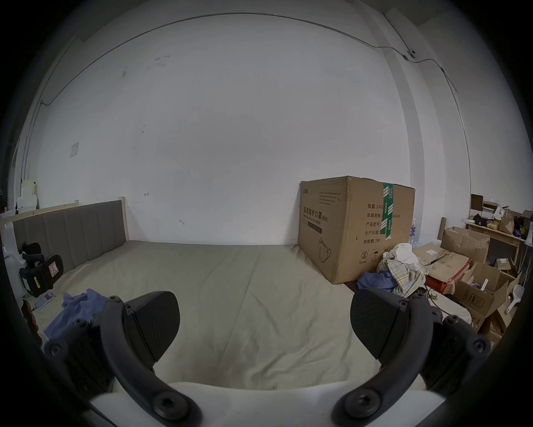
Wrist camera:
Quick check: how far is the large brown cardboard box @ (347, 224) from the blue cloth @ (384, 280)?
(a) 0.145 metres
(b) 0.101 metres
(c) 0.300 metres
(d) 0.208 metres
(c)
